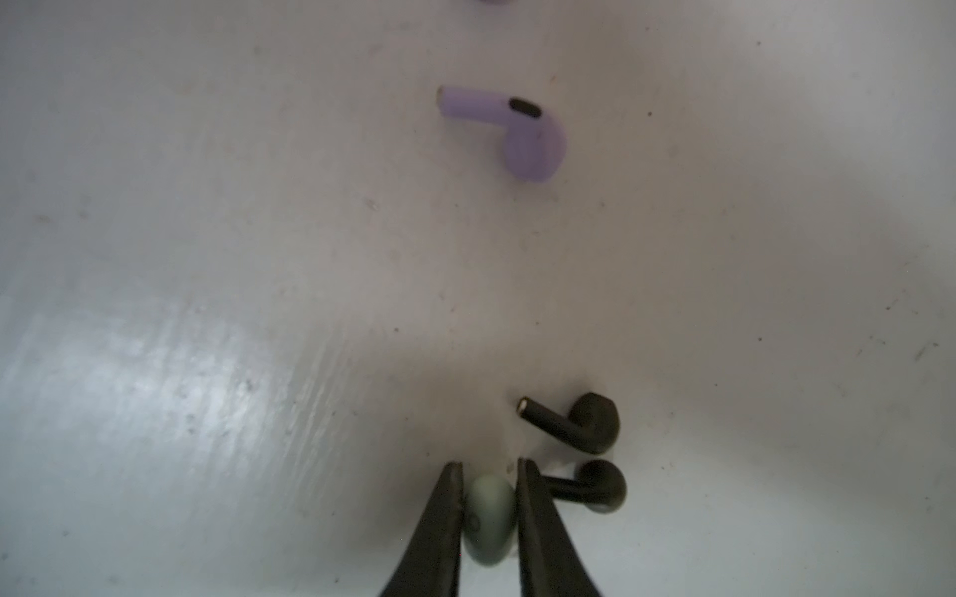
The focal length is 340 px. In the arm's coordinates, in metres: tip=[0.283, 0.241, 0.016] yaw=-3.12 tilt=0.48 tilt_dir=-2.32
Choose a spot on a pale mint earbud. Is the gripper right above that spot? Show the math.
Pale mint earbud: pixel (489, 518)
Where the gripper would land: (486, 480)
Offset right in the image ~ -0.003 m
Offset up in the image ~ -0.002 m
Image right, in the arm's axes = (cos(yaw), sin(yaw)) = (cos(-3.12), sin(-3.12)) = (-1.000, -0.022)
Image up, in the arm's axes = (-sin(yaw), cos(yaw)) = (0.022, -1.000)
Move = offset right * image right + offset up * image up = -0.003 * (-1.000, -0.022) + (-0.002) * (0.022, -1.000) = (0.003, 0.002) m
New position = tip + move = (0.283, 0.241) + (0.003, 0.002) = (0.286, 0.243) m
Distance to move = sqrt(0.003**2 + 0.002**2) = 0.004 m
Lined up (within 0.02 m)? 0.004 < 0.02, so yes
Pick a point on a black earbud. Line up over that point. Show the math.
Black earbud: pixel (588, 488)
Where the gripper would land: (486, 480)
Offset right in the image ~ 0.033 m
Offset up in the image ~ -0.010 m
Image right, in the arm's axes = (cos(yaw), sin(yaw)) = (cos(-3.12), sin(-3.12)) = (-1.000, -0.022)
Image up, in the arm's axes = (-sin(yaw), cos(yaw)) = (0.022, -1.000)
Move = offset right * image right + offset up * image up = 0.033 * (-1.000, -0.022) + (-0.010) * (0.022, -1.000) = (-0.033, 0.009) m
New position = tip + move = (0.283, 0.241) + (-0.033, 0.009) = (0.250, 0.250) m
Distance to move = sqrt((-0.033)**2 + 0.009**2) = 0.034 m
Lined up to begin with (within 0.02 m)? 0.034 >= 0.02, so no
